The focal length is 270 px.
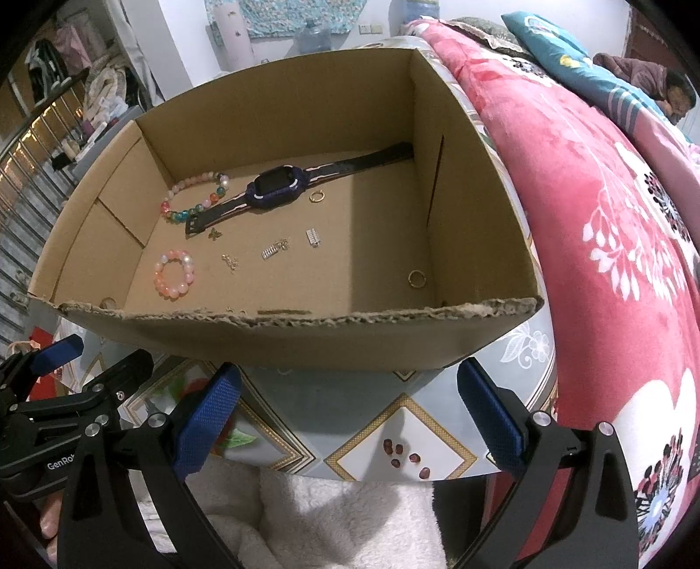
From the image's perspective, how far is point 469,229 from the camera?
106 mm

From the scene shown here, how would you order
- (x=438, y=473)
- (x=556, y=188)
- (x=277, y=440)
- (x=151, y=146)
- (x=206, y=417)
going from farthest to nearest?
(x=151, y=146)
(x=556, y=188)
(x=277, y=440)
(x=438, y=473)
(x=206, y=417)

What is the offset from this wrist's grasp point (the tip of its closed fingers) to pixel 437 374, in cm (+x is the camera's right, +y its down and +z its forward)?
(5.6, 1.7, 2.9)

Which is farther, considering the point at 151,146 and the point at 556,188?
the point at 151,146

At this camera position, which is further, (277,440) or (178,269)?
(178,269)

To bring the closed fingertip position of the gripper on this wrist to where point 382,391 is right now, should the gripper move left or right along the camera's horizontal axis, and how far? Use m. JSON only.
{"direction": "right", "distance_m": 0.021}

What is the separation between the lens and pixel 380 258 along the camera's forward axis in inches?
7.71

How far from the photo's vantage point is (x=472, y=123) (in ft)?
0.279

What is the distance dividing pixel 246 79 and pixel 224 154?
0.095 metres

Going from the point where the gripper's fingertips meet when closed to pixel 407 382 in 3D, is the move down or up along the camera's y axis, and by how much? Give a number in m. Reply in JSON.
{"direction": "down", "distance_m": 0.022}

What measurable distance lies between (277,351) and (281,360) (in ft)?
0.095

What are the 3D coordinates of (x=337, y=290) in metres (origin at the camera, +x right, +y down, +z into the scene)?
(-0.007, 0.001, 0.190)

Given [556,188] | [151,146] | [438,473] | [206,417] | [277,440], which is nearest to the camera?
[206,417]

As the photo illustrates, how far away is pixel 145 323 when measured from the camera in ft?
0.260

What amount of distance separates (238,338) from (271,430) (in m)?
0.103

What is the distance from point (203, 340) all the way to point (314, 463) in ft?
0.353

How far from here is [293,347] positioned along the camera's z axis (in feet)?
0.300

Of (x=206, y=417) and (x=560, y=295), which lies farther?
(x=560, y=295)

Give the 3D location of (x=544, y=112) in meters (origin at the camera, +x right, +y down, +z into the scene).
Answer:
(0.262, -0.235, 0.225)

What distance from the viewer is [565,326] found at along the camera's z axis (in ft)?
0.517

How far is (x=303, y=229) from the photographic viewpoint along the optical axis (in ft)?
0.706

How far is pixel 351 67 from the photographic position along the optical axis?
16.8cm

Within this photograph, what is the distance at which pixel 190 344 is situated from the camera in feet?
0.362

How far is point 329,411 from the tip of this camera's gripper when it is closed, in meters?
0.050

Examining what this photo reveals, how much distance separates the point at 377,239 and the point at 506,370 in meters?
0.134

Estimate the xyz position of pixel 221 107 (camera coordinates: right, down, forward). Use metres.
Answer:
(-0.121, -0.176, 0.195)

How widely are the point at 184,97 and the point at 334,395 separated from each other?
0.297 metres
